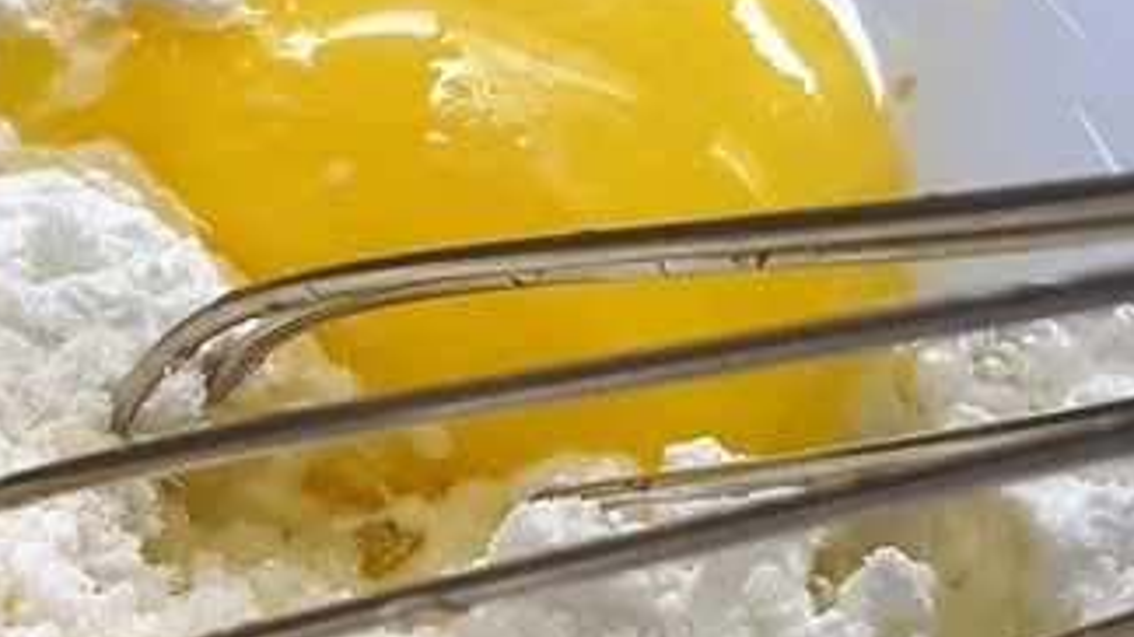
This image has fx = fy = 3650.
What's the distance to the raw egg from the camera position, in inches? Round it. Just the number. 6
